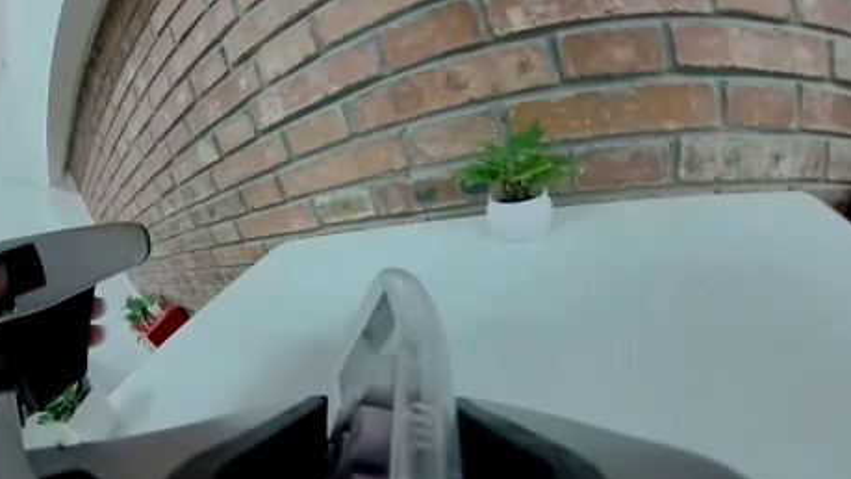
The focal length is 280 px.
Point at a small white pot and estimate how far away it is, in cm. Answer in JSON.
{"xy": [520, 216], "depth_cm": 23.1}
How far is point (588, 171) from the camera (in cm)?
25.2
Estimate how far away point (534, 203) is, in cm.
22.2
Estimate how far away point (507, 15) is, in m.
0.205
